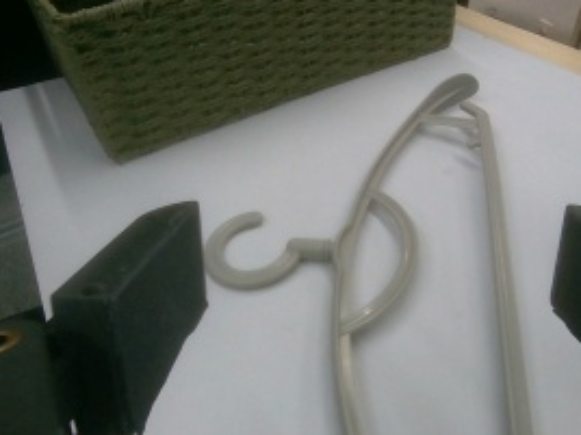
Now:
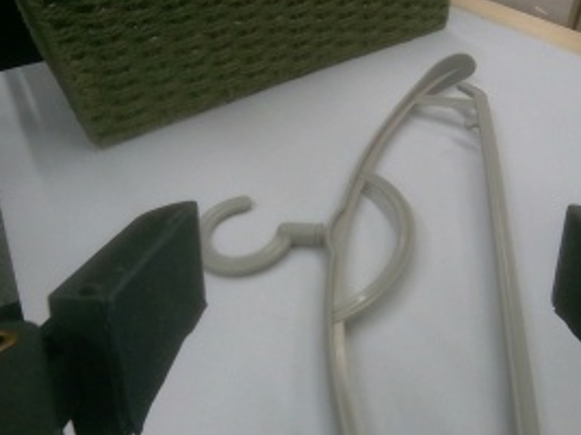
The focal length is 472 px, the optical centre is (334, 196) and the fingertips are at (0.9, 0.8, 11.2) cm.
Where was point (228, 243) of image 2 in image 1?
[240, 257]
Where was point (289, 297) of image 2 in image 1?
[298, 310]
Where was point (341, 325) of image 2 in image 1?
[347, 338]
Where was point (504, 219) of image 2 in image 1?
[503, 235]
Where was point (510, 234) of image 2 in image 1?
[509, 249]
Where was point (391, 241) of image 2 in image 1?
[395, 257]
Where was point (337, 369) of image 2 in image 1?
[343, 379]
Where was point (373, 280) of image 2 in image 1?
[378, 294]
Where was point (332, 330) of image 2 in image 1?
[339, 342]
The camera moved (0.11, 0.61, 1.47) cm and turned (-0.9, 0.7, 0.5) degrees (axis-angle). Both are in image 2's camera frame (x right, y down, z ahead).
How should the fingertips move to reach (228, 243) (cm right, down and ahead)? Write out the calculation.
In image 1: (240, 257)
Lens distortion: small
Without the rotation = (240, 257) rotated by (0.9, -0.7, -0.5) degrees = (235, 250)
Parallax in x = 235 − 228 = 7 px, too small to triangulate
Estimated depth ≈ 28.4 cm
Right of the camera = (x − centre x) × depth / focal length = (228 − 334) × 28.4 / 472 = -6.4 cm
Down from the camera = (y − centre y) × depth / focal length = (243 − 196) × 28.4 / 472 = 2.8 cm
From the fingertips = (right, down, depth) − fingertips = (-6.4, 2.8, 28.4) − (0.9, 0.8, 11.2) = (-7.3, 2.0, 17.2) cm
Between the fingers? no
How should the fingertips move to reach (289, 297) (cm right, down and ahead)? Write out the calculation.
In image 1: (298, 310)
Lens distortion: small
Without the rotation = (298, 310) rotated by (0.9, -0.7, -0.5) degrees = (293, 303)
Parallax in y = 303 − 297 = 6 px, too small to triangulate
Estimated depth ≈ 25.3 cm
Right of the camera = (x − centre x) × depth / focal length = (289 − 334) × 25.3 / 472 = -2.4 cm
Down from the camera = (y − centre y) × depth / focal length = (297 − 196) × 25.3 / 472 = 5.4 cm
From the fingertips = (right, down, depth) − fingertips = (-2.4, 5.4, 25.3) − (0.9, 0.8, 11.2) = (-3.3, 4.6, 14.1) cm
Between the fingers? no
